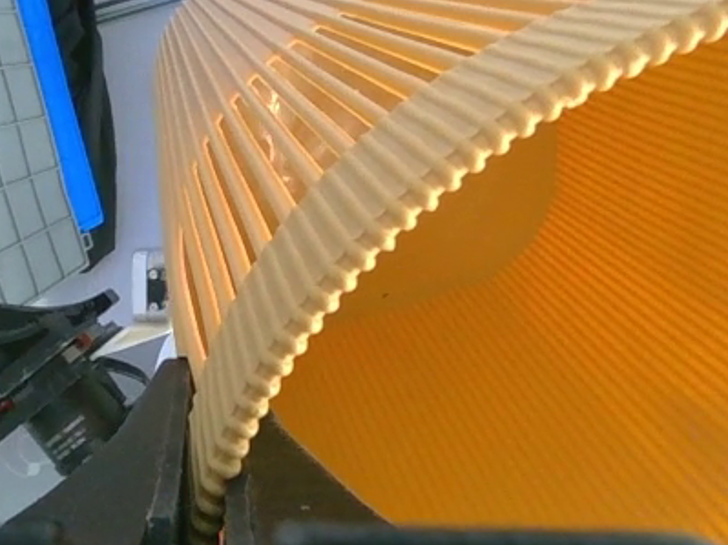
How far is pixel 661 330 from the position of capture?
0.23 m

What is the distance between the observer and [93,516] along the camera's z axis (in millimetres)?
72

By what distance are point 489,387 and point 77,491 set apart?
0.17m

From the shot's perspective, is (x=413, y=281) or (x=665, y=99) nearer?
(x=665, y=99)

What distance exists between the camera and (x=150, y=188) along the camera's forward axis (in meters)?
1.03

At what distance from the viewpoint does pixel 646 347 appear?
0.769 ft

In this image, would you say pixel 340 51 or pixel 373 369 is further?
pixel 373 369

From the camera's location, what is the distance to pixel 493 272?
0.839 ft

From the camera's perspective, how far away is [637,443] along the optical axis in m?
0.22

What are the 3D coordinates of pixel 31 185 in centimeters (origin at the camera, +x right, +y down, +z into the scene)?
(-30.6, -8.1, 68.3)

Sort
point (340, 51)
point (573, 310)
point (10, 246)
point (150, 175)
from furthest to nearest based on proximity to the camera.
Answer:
point (150, 175) → point (10, 246) → point (573, 310) → point (340, 51)

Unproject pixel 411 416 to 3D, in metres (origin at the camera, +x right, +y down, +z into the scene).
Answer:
(0.012, 0.040, 0.223)

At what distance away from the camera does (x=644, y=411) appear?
8.95 inches

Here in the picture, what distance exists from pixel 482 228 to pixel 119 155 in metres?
0.89

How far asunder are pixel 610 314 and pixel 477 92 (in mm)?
168

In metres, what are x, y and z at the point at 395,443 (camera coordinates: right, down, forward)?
(0.007, 0.046, 0.216)

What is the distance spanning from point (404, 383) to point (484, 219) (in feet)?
0.19

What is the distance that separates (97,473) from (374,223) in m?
0.04

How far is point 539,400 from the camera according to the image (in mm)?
232

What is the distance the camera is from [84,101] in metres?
0.96

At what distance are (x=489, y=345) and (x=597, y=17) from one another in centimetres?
16.3

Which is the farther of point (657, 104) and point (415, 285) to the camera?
point (415, 285)

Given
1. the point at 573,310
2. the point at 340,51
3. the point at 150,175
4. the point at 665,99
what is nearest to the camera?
the point at 340,51
